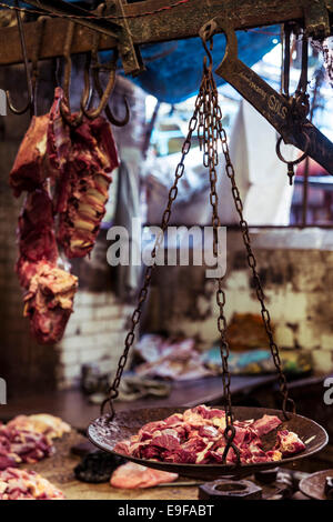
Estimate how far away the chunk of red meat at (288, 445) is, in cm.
288.7
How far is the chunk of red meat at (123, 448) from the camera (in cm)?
290.0
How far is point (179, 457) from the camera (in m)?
2.828
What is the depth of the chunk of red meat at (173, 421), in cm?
328.3
